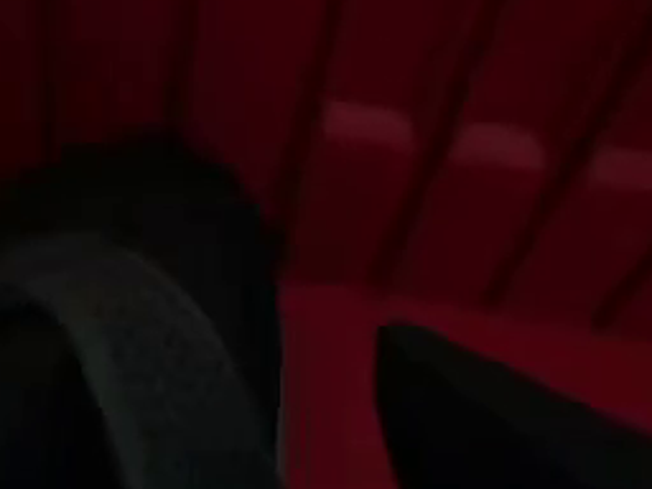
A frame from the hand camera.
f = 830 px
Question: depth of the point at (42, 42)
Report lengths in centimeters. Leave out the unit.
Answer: 17.8

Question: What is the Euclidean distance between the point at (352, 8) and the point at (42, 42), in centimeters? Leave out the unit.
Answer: 6.9

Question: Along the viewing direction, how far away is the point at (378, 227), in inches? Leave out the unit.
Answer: 8.7

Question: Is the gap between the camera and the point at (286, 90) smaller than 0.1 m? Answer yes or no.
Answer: no

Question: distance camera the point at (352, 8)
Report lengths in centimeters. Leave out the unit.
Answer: 17.6

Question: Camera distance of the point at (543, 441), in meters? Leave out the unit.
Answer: 0.077

